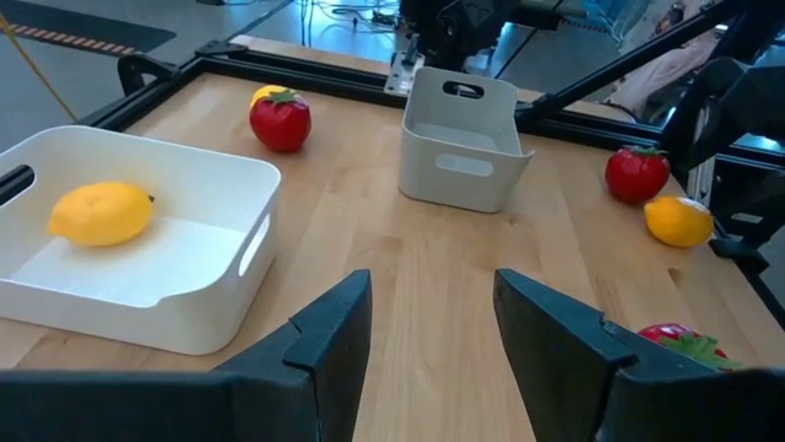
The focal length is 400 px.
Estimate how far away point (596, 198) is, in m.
0.50
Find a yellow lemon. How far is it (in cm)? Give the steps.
Pixel: (101, 211)
Edge pixels: (100, 182), (100, 246)
Apparent span = 246 - 182 = 64 px
True span ≈ 5.1 cm
Distance = focal length × true span / apparent span = 400 × 5.1 / 64 = 31.9 cm
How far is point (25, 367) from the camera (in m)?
0.25
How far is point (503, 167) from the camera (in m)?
0.40
